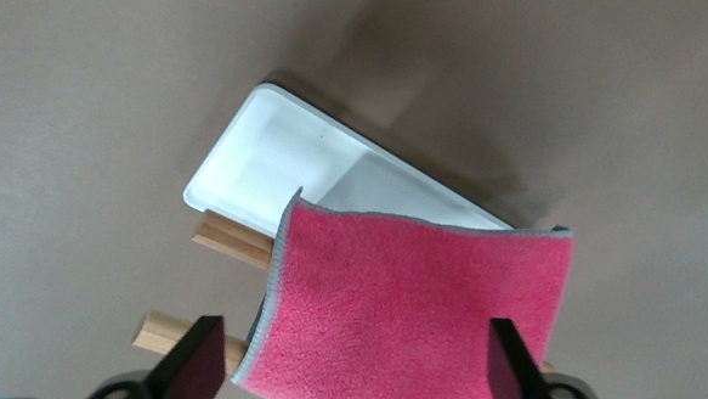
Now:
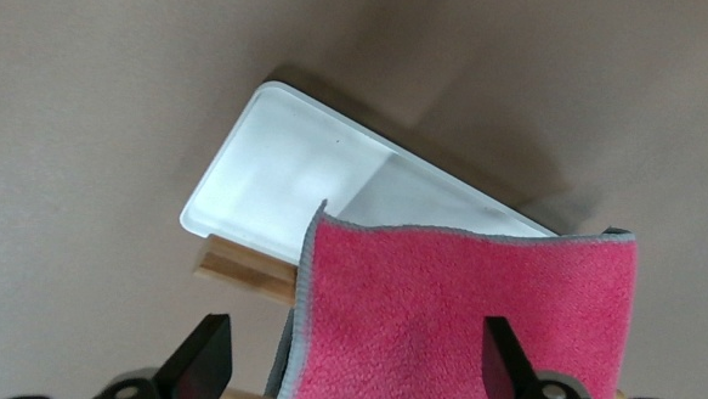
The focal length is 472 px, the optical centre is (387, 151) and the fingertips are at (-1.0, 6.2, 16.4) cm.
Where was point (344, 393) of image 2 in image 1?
[305, 340]
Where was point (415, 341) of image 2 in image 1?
[367, 305]
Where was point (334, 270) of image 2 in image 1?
[304, 244]
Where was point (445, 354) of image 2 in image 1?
[392, 318]
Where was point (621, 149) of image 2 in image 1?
[571, 156]
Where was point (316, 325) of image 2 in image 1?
[285, 285]
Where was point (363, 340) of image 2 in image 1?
[322, 300]
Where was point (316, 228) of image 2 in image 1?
[292, 209]
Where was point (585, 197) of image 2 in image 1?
[539, 198]
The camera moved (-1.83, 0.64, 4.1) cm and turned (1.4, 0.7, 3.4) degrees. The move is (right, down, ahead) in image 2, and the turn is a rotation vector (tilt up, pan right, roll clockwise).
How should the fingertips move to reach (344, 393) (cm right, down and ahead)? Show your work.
In image 1: (305, 340)
Lens distortion: small
Corrected for the turn = (305, 340) rotated by (-1.4, -0.7, -3.4) degrees = (310, 359)
Parallax in x = 310 - 344 = -34 px
Pixels from centre = 310 - 387 = -77 px
Depth = (focal length · move right - pixels from centre · move ahead) / parallax = (472 · (-1.83) - (-77) · 4.1) / (-34) = (-863.76 - (-315.7)) / (-34) = -548.06 / (-34) = 16.1 cm
Right of the camera = (x - centre x) · depth / focal length = (344 - 387) · 16.1 / 472 = -1.5 cm
Down from the camera = (y - centre y) · depth / focal length = (393 - 151) · 16.1 / 472 = 8.3 cm
From the fingertips = (right, down, depth) - fingertips = (-1.5, 8.3, 16.1) - (-1.0, 6.2, 16.4) = (-0.5, 2.1, -0.3) cm
If I closed now, would that point be between the fingertips? no
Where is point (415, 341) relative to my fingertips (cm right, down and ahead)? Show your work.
In image 1: (367, 305)
Lens distortion: small
Corrected for the turn = (367, 305) rotated by (-1.4, -0.7, -3.4) degrees = (371, 319)
Parallax in x = 371 - 415 = -44 px
Pixels from centre = 371 - 387 = -16 px
Depth = (focal length · move right - pixels from centre · move ahead) / parallax = (472 · (-1.83) - (-16) · 4.1) / (-44) = (-863.76 - (-65.6)) / (-44) = -798.16 / (-44) = 18.1 cm
Right of the camera = (x - centre x) · depth / focal length = (415 - 387) · 18.1 / 472 = 1.1 cm
Down from the camera = (y - centre y) · depth / focal length = (341 - 151) · 18.1 / 472 = 7.3 cm
From the fingertips = (right, down, depth) - fingertips = (1.1, 7.3, 18.1) - (-1.0, 6.2, 16.4) = (2.1, 1.1, 1.7) cm
If I closed now, would that point be between the fingertips? no
